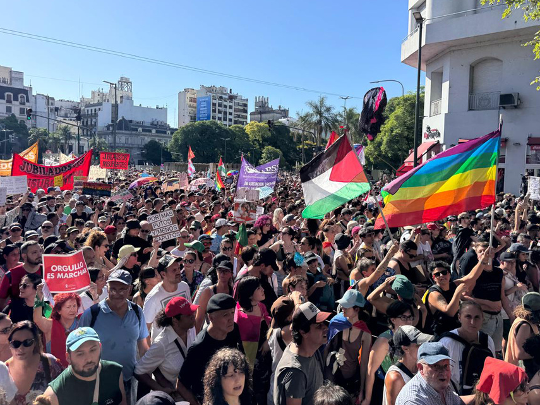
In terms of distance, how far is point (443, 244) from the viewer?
913 centimetres

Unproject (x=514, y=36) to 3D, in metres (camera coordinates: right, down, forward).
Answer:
(12.30, -8.36, 24.76)

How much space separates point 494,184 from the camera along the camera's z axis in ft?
21.0

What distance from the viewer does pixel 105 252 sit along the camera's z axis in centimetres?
753

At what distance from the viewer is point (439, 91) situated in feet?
99.1

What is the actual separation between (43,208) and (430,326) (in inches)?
375

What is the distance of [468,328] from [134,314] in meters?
2.89

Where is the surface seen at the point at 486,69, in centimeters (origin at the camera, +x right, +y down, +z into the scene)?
(1160, -714, 2635)

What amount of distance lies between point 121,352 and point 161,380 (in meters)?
0.50

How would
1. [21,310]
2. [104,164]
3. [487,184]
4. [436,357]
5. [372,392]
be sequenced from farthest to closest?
[104,164] > [487,184] > [21,310] > [372,392] > [436,357]

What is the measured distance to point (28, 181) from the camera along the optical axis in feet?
46.6

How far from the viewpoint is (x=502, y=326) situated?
5.65 meters

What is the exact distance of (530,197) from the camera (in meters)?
14.4

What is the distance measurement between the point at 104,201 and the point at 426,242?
29.7ft

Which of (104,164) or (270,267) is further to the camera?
(104,164)

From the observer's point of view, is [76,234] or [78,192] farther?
[78,192]

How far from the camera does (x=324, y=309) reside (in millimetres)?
5882

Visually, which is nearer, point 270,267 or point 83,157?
point 270,267

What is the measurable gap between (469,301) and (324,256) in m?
3.89

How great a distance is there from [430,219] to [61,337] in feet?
15.4

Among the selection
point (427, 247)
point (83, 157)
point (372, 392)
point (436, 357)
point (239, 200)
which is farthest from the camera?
point (83, 157)

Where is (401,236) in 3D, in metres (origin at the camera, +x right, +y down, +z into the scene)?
(2.18, 0.57, 8.15)

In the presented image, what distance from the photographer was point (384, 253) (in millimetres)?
8551
